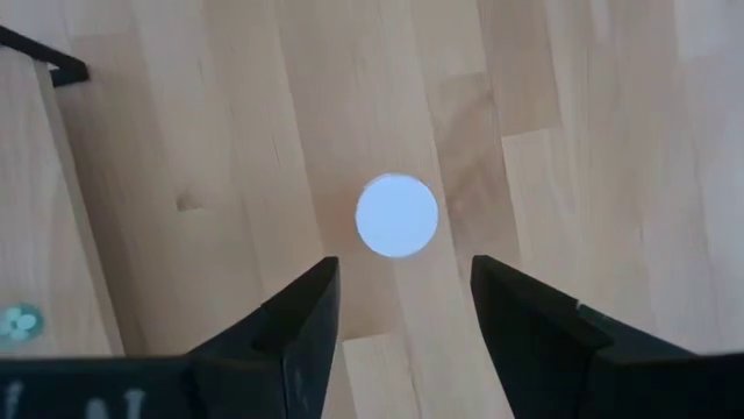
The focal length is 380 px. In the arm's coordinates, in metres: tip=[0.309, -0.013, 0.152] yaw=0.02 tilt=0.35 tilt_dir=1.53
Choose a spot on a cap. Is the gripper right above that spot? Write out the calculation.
Cap: pixel (396, 215)
Where the gripper would land: (389, 241)
Error right in the image ≈ 0.004 m
Error up in the image ≈ 0.014 m
Image right, in the arm's axes = (cos(yaw), sin(yaw)) = (cos(0.02), sin(0.02)) = (1.000, 0.020)
Image up, in the arm's axes = (-sin(yaw), cos(yaw)) = (-0.020, 1.000)
Move = error right · image right + error up · image up = 0.004 · (1.000, 0.020) + 0.014 · (-0.020, 1.000) = (0.004, 0.014) m
Target = tip + move = (0.309, -0.013) + (0.004, 0.014) = (0.313, 0.001) m
Distance to move = √(0.004² + 0.014²) = 0.015 m
Lined up (within 0.02 m)? 0.015 < 0.02, so yes
